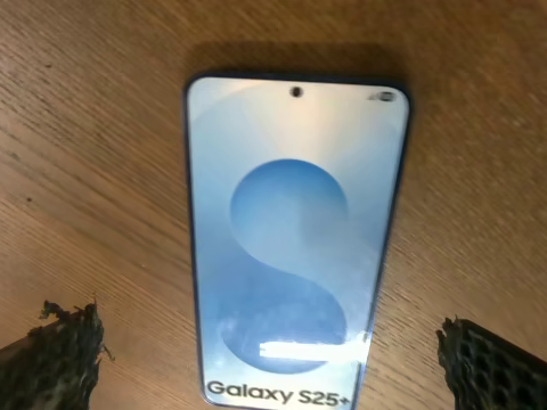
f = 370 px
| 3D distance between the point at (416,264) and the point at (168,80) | 123 mm. |
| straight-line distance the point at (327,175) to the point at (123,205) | 84 mm. |
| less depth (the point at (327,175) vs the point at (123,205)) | The point at (327,175). |
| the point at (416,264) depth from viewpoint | 155 mm. |
